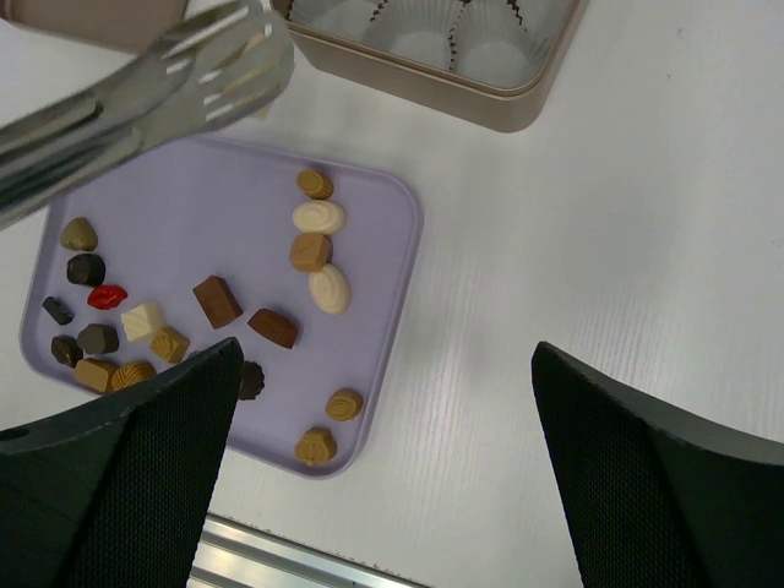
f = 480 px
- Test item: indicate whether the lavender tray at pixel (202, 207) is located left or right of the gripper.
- Left
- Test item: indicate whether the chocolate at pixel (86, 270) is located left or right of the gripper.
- Left
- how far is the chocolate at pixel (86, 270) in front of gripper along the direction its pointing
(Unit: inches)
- 6.9 in
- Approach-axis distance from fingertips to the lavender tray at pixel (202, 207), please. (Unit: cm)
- 20.8 cm
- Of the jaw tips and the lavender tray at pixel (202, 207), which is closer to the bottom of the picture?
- The jaw tips
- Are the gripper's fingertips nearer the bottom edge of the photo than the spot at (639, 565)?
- No
